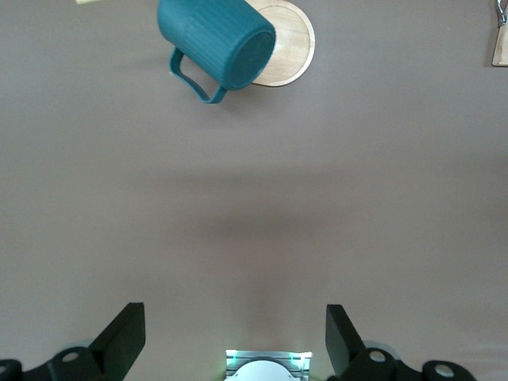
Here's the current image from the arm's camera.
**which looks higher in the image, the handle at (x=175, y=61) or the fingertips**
In the image, the handle at (x=175, y=61) appears higher than the fingertips.

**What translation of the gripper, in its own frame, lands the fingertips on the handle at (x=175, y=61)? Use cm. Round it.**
Should be 10 cm to the left, 22 cm up and 28 cm forward.

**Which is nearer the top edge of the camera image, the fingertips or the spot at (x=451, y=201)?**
The spot at (x=451, y=201) is closer to the top edge than the fingertips.

